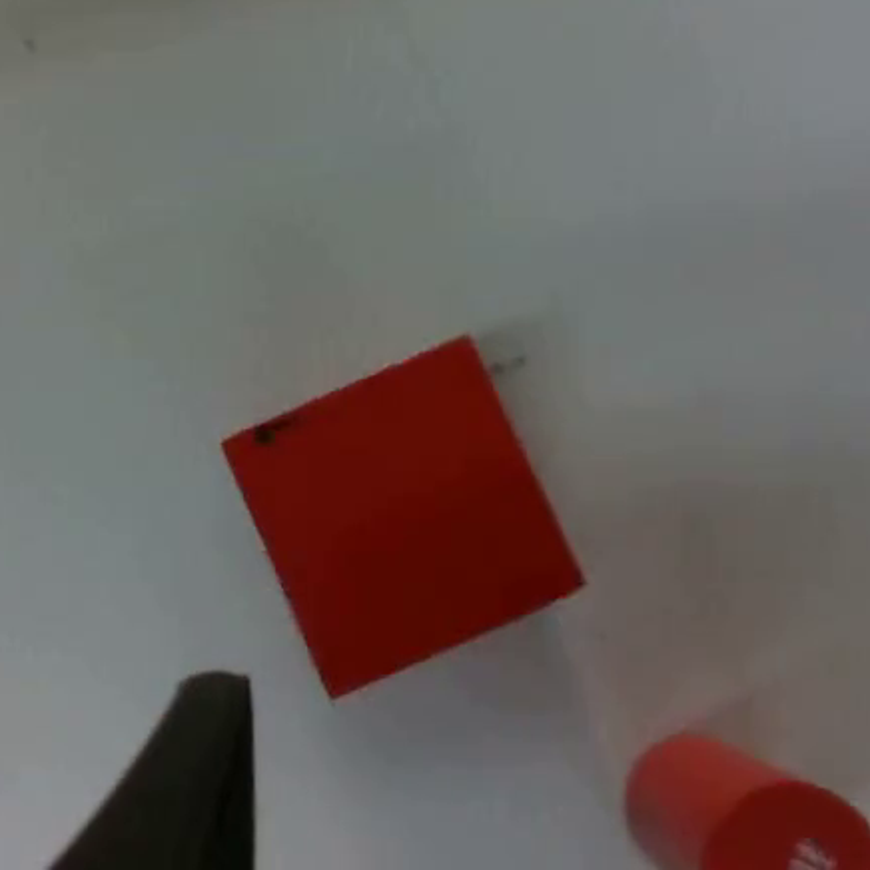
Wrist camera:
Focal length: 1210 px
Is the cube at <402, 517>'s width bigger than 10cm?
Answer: no
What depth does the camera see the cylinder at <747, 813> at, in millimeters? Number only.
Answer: 196
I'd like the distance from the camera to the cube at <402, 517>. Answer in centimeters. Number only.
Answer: 21.2
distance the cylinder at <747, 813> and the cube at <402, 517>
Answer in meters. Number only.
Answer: 0.072
